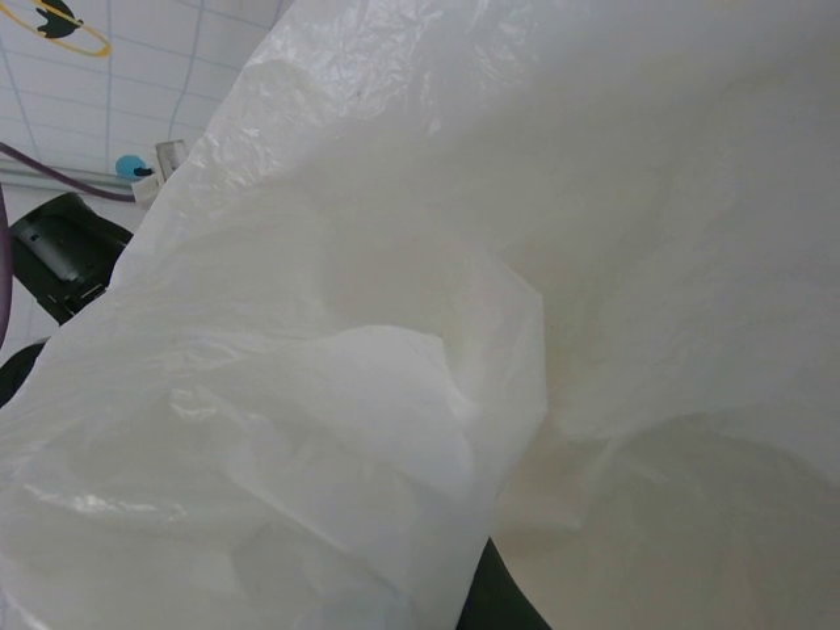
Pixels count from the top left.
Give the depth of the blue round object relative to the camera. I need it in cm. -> Approx. 78.6 cm
